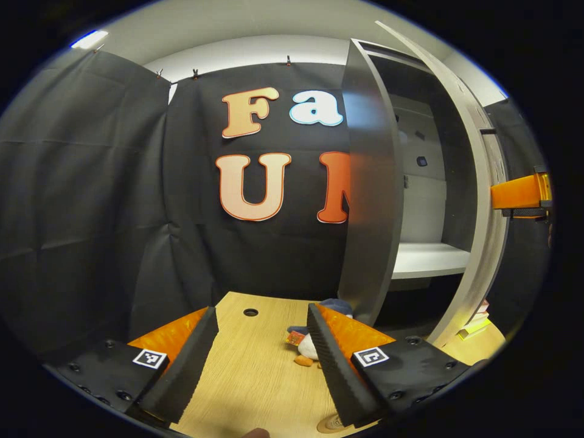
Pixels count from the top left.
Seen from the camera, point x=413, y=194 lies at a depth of 55.7 centimeters.
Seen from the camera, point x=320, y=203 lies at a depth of 74.6 centimeters.
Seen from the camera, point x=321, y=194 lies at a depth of 74.4 centimeters.
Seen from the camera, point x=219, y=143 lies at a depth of 76.8 centimeters.
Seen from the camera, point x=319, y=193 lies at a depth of 74.5 centimeters.
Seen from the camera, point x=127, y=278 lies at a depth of 54.7 centimeters.
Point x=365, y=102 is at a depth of 36.3 centimeters.
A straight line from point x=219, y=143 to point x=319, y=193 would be 50.0 centimeters long.
